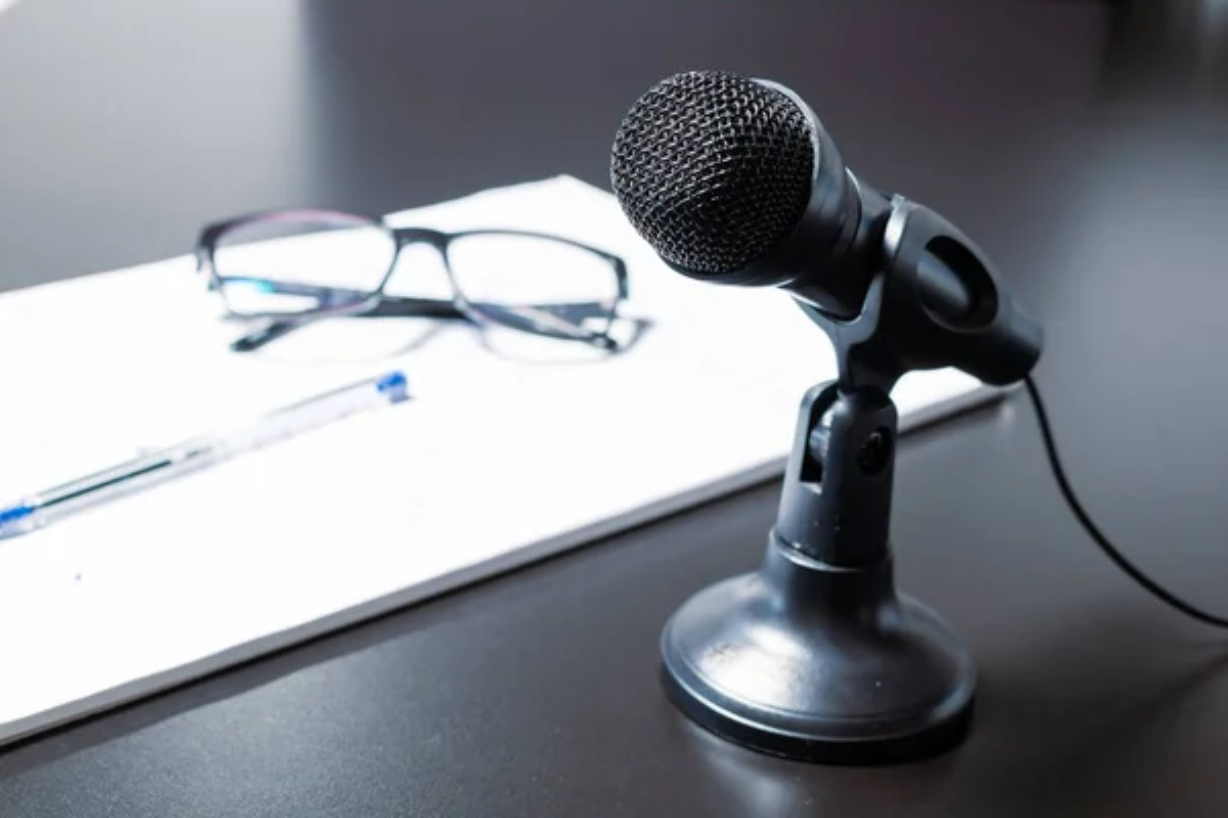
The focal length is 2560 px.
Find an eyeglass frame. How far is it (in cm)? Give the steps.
Position in the image: (377, 295)
Edges: (197, 266), (627, 295)
Apparent size = sqrt((627 - 197)**2 + (295 - 266)**2) = 431 px
True size ~ 14.0 cm
Depth = focal length * true size / apparent size = 2560 * 14.0 / 431 = 83.2 cm
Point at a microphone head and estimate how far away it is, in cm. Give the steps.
Position in the image: (713, 170)
Edges: (637, 230), (797, 105)
Apparent size = sqrt((797 - 637)**2 + (230 - 105)**2) = 203 px
True size ~ 4.2 cm
Depth = focal length * true size / apparent size = 2560 * 4.2 / 203 = 53.0 cm
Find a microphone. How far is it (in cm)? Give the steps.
Position in the image: (838, 471)
Edges: (776, 84), (856, 759)
Apparent size = sqrt((856 - 776)**2 + (759 - 84)**2) = 680 px
True size ~ 15.3 cm
Depth = focal length * true size / apparent size = 2560 * 15.3 / 680 = 57.6 cm
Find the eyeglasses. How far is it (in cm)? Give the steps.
Position in the image: (367, 260)
Edges: (199, 260), (625, 293)
Apparent size = sqrt((625 - 199)**2 + (293 - 260)**2) = 427 px
True size ~ 14.5 cm
Depth = focal length * true size / apparent size = 2560 * 14.5 / 427 = 86.9 cm
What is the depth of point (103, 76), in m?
1.189
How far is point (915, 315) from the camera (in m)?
0.563
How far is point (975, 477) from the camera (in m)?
0.712
